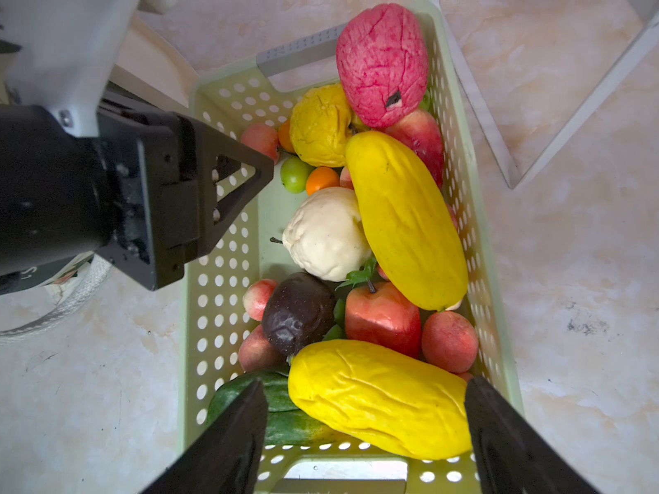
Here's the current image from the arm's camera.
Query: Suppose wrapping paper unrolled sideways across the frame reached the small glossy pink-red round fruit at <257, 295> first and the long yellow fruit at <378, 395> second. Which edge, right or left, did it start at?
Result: left
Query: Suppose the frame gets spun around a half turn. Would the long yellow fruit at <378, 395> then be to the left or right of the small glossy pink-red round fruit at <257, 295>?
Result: left
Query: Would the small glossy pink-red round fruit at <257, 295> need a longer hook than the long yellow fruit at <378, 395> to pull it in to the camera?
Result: yes
